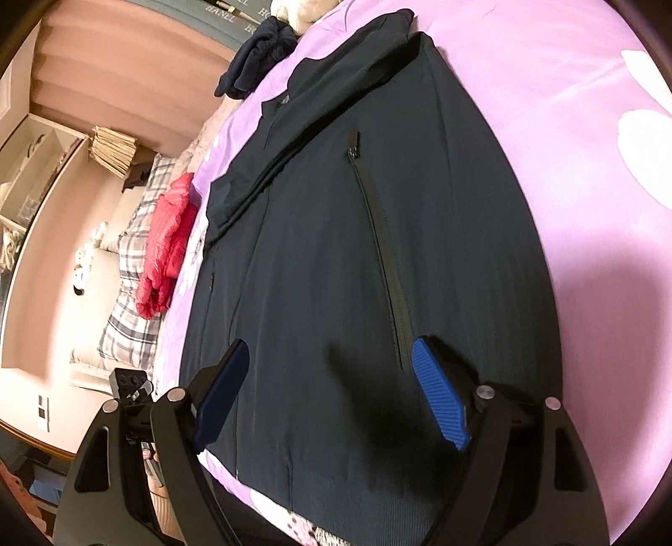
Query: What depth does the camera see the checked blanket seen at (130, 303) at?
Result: 92.2 centimeters.
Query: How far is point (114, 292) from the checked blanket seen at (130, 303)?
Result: 26.7 centimeters.
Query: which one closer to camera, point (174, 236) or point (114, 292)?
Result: Point (174, 236).
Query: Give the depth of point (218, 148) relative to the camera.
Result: 73.4 centimeters.
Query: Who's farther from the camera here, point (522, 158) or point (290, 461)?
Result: Point (290, 461).
